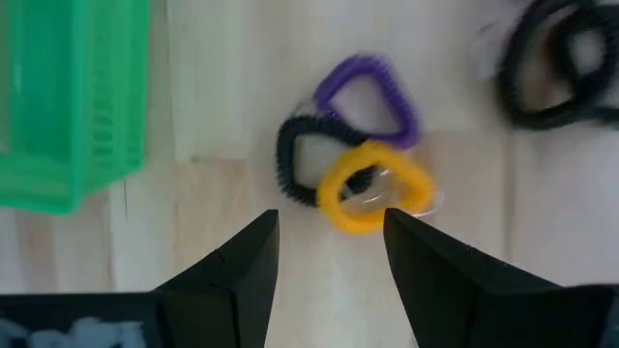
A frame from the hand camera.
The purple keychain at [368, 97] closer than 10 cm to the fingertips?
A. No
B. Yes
B

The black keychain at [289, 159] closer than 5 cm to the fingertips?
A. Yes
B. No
B

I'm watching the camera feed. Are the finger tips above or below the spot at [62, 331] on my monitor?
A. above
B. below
A

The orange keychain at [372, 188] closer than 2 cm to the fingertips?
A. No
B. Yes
A

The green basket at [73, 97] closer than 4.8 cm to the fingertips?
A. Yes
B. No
B

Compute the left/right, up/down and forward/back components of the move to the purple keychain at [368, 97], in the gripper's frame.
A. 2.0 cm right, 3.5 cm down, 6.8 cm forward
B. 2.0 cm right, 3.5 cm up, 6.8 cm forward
B

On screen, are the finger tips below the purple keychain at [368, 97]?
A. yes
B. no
A

